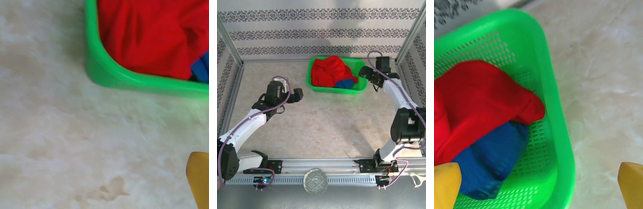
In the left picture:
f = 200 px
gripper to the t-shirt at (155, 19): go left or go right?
right
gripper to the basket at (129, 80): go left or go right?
right
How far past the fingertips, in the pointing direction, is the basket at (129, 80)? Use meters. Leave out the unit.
0.149
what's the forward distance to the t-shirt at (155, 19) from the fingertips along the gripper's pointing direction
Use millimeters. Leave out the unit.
221
